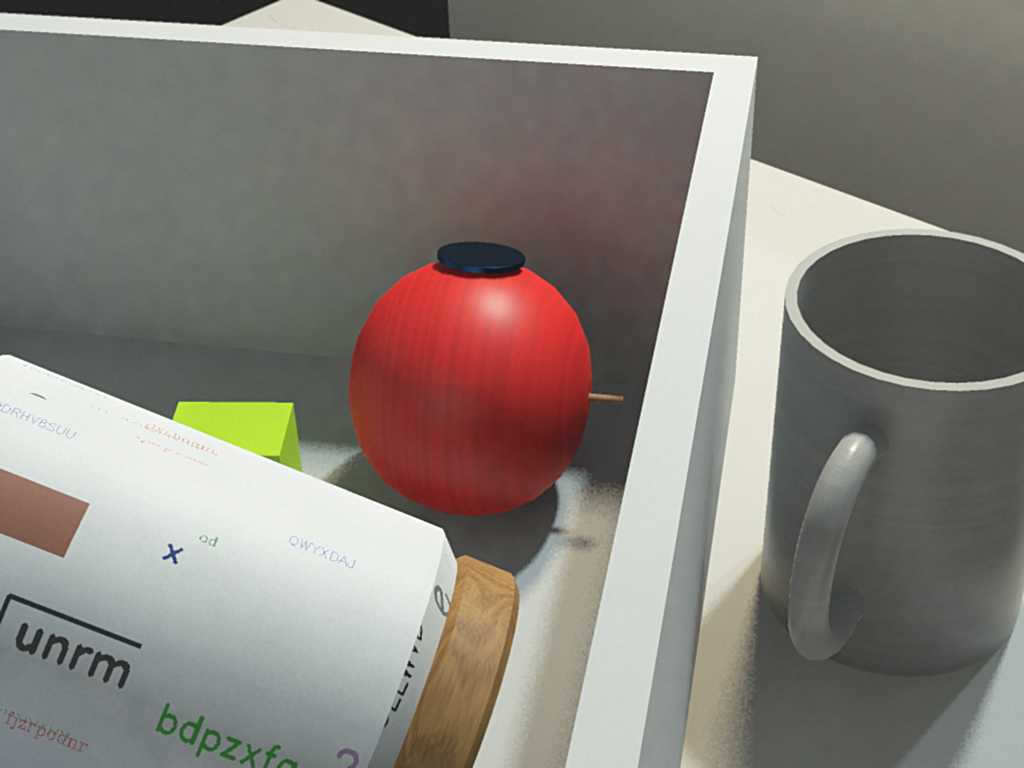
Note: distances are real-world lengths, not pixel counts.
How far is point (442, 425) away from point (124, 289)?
17.1 cm

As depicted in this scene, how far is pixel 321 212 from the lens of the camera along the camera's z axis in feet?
1.732

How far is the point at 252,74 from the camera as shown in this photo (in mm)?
502

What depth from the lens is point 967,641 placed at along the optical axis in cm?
43.5

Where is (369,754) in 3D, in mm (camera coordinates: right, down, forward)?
(-28, 72, 311)

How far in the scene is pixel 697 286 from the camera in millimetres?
380

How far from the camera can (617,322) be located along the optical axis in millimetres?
531

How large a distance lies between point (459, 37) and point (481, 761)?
1.998 ft

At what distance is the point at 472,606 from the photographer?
0.333 meters

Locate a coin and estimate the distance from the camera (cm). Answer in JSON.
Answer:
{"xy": [481, 257], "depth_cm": 46.8}

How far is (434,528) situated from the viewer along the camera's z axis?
352 mm

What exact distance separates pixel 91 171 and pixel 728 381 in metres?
0.222

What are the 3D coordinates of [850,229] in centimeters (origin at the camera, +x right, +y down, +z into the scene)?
(13.2, -6.0, 62.8)

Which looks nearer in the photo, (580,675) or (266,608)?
(266,608)

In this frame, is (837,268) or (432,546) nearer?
(432,546)

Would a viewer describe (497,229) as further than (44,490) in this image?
Yes

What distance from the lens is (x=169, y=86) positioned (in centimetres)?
51.1

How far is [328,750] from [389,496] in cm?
19.6
